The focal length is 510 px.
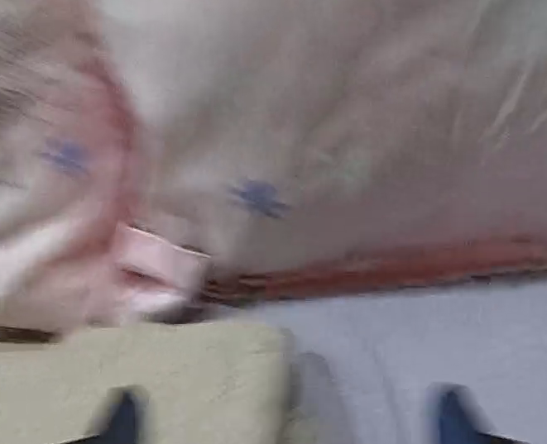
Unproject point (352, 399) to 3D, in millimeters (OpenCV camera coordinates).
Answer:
(32, 71, 195)

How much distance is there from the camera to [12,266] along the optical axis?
0.857 feet

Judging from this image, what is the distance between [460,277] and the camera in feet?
0.757

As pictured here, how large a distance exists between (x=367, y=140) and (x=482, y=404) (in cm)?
11.3

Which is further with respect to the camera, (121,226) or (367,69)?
(121,226)

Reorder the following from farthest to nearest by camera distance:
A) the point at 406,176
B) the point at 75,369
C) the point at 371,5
1. the point at 75,369
2. the point at 406,176
3. the point at 371,5

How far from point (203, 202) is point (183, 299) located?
55 millimetres

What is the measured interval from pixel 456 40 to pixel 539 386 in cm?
13.6

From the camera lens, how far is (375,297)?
0.776 ft

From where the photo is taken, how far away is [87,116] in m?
0.262

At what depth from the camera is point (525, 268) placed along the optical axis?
0.725ft

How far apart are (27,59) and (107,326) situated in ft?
0.511

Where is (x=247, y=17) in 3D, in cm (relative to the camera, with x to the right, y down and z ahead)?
(-1.0, -7.5, 17.7)

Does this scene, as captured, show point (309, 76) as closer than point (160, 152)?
Yes

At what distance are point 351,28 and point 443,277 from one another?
0.126 metres

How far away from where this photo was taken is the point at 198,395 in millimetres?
191

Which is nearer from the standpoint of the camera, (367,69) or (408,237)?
(367,69)

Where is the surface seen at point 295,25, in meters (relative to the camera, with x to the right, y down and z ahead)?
(0.008, -0.071, 0.173)

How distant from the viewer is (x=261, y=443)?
0.165m

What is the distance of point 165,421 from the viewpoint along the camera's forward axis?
7.31 inches

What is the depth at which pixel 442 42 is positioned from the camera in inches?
6.36

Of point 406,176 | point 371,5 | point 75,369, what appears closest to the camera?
point 371,5

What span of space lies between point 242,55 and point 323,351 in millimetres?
129
